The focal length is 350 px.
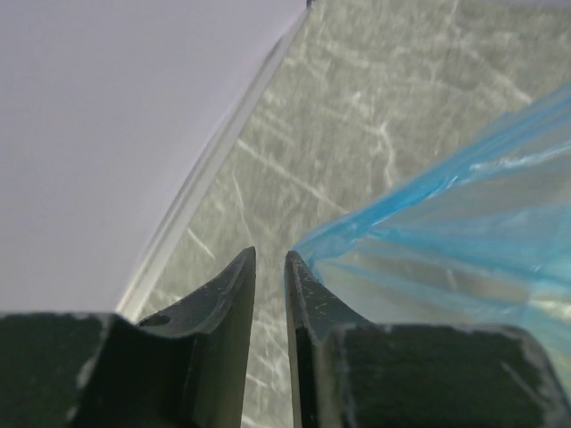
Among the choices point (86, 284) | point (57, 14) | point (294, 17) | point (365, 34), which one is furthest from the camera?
point (294, 17)

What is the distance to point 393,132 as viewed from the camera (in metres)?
0.460

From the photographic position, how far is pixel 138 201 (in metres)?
0.454

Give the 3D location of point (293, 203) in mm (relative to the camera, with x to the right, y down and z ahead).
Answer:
(11, -16, 458)

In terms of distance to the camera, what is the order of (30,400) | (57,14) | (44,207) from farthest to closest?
(44,207) > (57,14) > (30,400)

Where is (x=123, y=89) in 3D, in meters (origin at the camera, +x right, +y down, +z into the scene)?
(-0.173, -0.137, 0.374)

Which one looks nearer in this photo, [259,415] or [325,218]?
[259,415]

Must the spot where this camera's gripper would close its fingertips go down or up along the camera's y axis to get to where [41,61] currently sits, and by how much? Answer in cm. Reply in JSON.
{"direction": "up", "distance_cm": 15.0}

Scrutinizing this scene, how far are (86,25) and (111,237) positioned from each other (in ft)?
0.777

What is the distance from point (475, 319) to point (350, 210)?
181mm

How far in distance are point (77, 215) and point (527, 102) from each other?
55.0 cm

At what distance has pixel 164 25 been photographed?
0.388 metres

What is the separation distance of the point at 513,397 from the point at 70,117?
1.298ft

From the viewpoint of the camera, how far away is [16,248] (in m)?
0.333

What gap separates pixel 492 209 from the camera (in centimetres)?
40.1

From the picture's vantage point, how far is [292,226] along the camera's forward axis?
1.463 feet

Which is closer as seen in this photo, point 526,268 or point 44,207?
point 44,207

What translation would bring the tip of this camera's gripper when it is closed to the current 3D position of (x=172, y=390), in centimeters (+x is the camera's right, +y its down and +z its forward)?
(-1.0, 0.8, -9.9)

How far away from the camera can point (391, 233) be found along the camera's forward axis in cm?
41.7

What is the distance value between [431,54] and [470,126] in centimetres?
13.1

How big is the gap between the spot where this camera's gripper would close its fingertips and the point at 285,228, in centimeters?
29.8

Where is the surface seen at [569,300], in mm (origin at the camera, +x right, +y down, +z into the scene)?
(290, 85, 351)

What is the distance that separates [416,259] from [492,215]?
102mm

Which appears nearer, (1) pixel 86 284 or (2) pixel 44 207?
(2) pixel 44 207

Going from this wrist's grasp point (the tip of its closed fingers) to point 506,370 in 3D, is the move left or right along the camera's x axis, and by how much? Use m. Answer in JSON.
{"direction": "right", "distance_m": 0.026}

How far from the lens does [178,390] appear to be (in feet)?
0.176

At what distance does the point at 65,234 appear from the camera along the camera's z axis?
37.5 cm
